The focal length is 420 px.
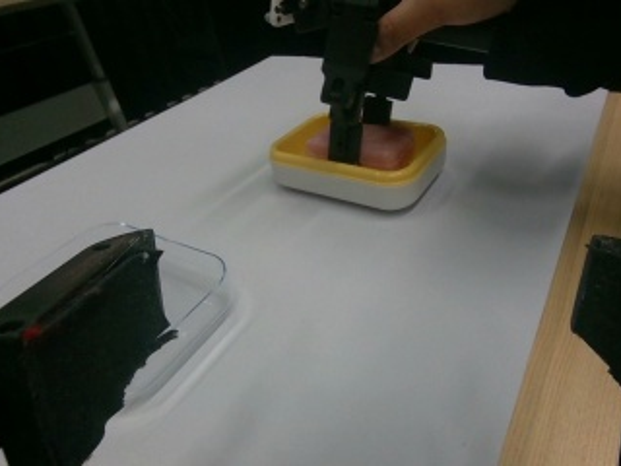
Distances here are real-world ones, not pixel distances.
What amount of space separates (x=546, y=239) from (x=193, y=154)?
348 mm

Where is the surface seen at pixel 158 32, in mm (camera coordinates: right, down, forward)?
(-582, -770, 1632)

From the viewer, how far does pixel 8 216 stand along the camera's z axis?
40.7 centimetres

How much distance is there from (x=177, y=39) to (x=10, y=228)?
4.906 feet

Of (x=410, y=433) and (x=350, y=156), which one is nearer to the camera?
(x=410, y=433)

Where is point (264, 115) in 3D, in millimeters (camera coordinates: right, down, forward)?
(-55, -143, 514)

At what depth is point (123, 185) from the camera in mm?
423

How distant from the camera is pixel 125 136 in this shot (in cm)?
52.8

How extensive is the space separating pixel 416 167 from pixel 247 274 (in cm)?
14.1

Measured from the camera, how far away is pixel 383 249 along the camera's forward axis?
0.29m

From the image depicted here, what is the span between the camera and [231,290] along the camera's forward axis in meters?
0.28

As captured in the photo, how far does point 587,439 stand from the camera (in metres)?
0.17

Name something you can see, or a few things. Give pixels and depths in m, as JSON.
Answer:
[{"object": "dish", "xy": [354, 179], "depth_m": 0.308}, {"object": "soap", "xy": [392, 148], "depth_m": 0.313}]

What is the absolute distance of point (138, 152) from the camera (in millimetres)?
485

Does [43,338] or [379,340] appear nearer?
[43,338]

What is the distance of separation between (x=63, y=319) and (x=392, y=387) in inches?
6.82

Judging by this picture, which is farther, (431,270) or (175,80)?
(175,80)

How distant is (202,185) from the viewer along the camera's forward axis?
398 millimetres
